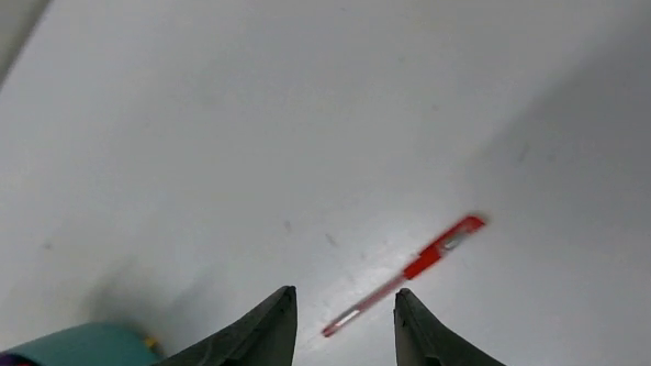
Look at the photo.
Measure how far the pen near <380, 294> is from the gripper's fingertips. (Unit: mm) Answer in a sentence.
The gap from the gripper tips to the pen near <380, 294> is around 177 millimeters.

